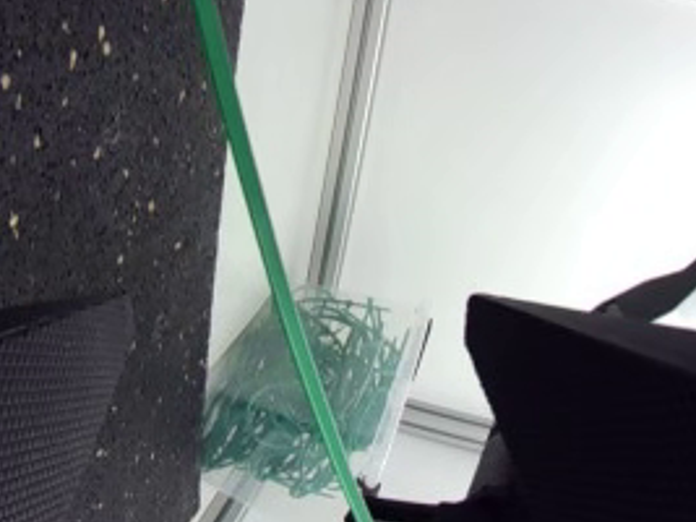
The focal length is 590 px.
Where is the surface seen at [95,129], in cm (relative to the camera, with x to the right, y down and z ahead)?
(-11.3, -5.6, 24.3)

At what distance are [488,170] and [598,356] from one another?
0.719 meters

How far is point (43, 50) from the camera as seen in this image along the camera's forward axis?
19.2 cm

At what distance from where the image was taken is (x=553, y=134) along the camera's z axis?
0.718m

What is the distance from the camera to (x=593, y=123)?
2.287 feet

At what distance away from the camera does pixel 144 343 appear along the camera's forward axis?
0.358 m

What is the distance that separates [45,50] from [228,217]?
10.91 inches

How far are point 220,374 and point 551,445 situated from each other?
0.485 metres

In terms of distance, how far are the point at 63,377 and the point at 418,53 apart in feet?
2.321

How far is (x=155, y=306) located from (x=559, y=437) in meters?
0.319

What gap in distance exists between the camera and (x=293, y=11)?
470mm

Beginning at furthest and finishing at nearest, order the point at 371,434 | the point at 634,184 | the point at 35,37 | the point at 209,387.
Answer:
the point at 634,184
the point at 209,387
the point at 371,434
the point at 35,37

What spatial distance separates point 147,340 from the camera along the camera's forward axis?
0.360 m

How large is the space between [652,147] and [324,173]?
43.4 centimetres

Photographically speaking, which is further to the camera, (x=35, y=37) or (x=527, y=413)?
(x=35, y=37)

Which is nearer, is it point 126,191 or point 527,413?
point 527,413

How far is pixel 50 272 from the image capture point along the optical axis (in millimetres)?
242

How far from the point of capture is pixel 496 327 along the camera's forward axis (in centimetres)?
9.7

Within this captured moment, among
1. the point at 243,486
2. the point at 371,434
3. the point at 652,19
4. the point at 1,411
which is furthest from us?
the point at 652,19

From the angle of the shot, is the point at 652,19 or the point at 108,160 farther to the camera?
the point at 652,19

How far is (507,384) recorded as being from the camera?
9.4 centimetres

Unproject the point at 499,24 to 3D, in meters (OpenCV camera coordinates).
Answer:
(0.191, -0.285, 0.675)

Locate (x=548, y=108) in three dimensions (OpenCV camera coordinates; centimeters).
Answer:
(25.7, -18.5, 70.5)
